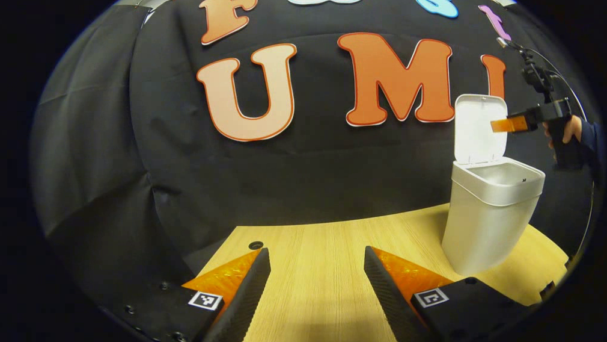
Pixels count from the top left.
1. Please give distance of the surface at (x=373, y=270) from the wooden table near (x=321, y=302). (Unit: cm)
Somewhere around 34.5 centimeters.
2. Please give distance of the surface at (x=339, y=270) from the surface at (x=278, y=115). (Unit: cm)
Somewhere around 49.7 centimeters.
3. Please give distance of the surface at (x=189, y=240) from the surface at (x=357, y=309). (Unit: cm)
Somewhere around 59.7 centimeters.
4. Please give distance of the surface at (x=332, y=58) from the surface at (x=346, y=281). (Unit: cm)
Somewhere around 64.8 centimeters.
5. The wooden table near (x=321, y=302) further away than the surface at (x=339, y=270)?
No
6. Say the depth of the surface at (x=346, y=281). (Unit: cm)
Close to 39.8 centimeters.
